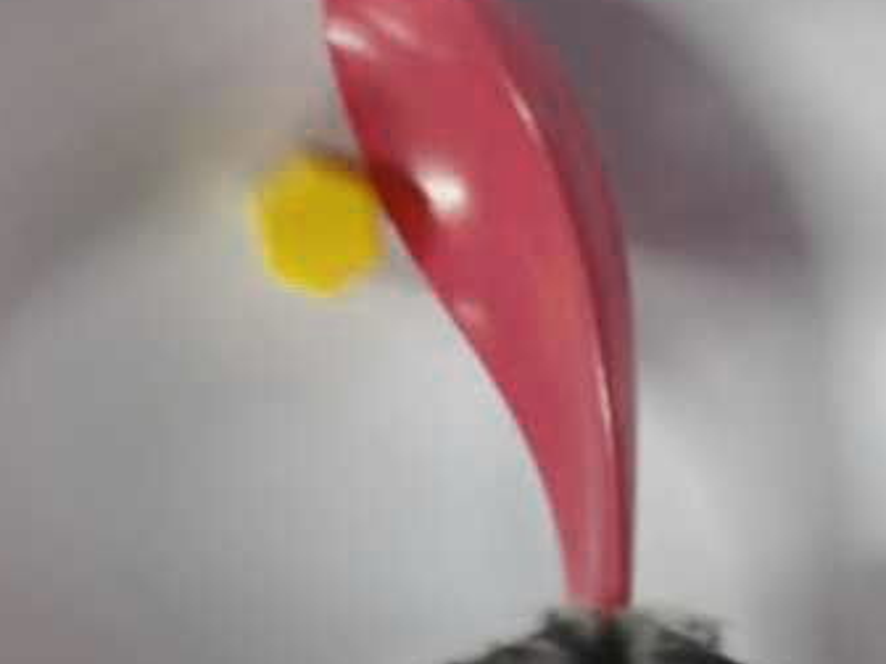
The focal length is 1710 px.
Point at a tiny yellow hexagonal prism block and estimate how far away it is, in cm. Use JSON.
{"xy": [317, 206], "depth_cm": 19.2}
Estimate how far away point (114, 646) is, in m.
0.186
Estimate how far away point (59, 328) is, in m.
0.187
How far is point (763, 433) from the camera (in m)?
0.202
